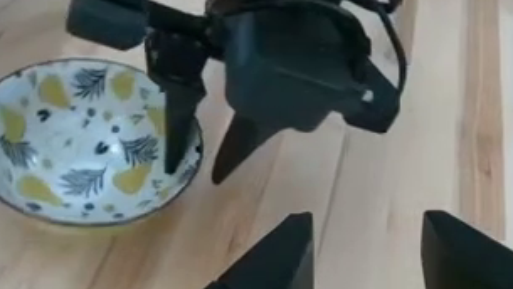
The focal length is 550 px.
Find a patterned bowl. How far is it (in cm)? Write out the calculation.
Position in the image: (68, 121)
Edges: (83, 59), (83, 225)
Size in pixels = 225 − 59 = 166 px
Physical size ≈ 9.9 cm
Distance = focal length × physical size ÷ size in pixels = 550 × 9.9 ÷ 166 = 32.8 cm
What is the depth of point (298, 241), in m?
0.09
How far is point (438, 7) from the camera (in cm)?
57.2
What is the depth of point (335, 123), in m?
0.43
